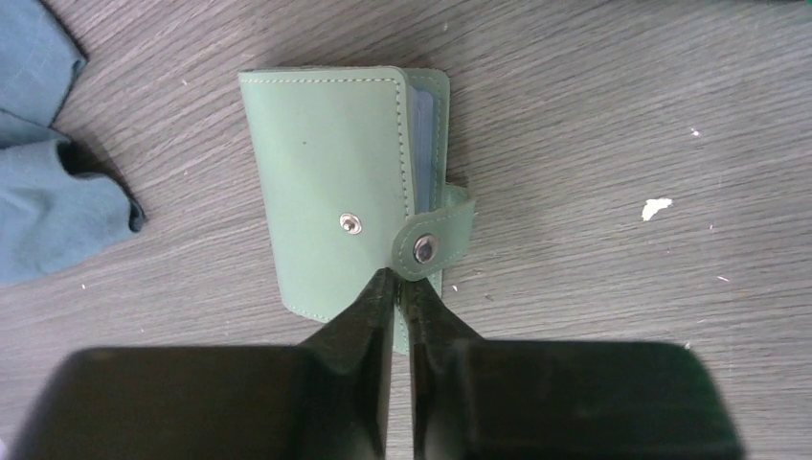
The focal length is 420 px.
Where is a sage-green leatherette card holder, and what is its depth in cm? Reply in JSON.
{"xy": [368, 213], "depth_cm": 14.0}
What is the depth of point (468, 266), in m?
0.18
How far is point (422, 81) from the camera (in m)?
0.14
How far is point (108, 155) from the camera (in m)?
0.21
